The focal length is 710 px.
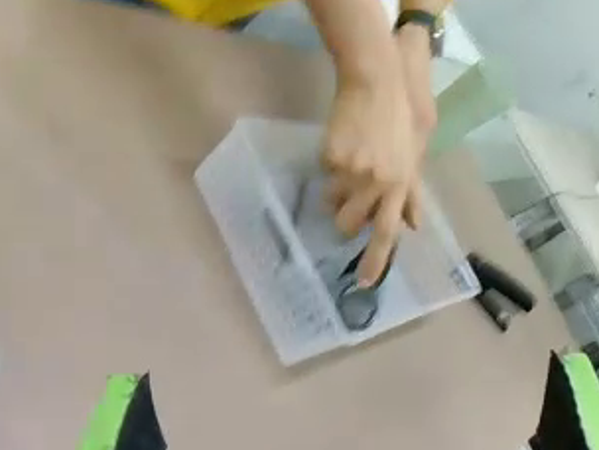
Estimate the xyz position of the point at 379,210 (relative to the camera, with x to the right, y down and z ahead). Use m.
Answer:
(0.069, -0.012, 0.616)

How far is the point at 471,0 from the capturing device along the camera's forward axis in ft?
11.326

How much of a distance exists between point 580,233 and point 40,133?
182.3cm

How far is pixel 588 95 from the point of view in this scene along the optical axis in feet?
11.126

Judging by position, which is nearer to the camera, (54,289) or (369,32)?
(54,289)

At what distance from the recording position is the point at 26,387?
40.8cm

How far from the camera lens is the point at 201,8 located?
0.816 metres

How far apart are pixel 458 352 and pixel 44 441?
0.545 meters

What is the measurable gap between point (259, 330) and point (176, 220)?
0.115m

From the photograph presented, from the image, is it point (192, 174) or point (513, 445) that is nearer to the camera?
point (192, 174)

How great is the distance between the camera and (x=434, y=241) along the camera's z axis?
2.449 ft

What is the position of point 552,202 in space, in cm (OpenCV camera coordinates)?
(75.7, -5.9, 205.1)

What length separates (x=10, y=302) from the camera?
0.430 meters

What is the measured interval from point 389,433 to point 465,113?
55.3 cm

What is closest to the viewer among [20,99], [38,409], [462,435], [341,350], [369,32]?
[38,409]

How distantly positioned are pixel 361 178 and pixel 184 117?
0.192m

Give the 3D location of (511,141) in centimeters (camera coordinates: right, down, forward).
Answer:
(65.8, -25.3, 214.3)

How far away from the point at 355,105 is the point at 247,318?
0.660ft

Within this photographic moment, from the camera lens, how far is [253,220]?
1.948ft

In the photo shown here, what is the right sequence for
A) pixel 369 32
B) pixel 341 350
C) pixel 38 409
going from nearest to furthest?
1. pixel 38 409
2. pixel 369 32
3. pixel 341 350

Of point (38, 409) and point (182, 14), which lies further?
point (182, 14)

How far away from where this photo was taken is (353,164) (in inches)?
23.26

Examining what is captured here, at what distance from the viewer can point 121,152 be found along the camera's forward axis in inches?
22.88
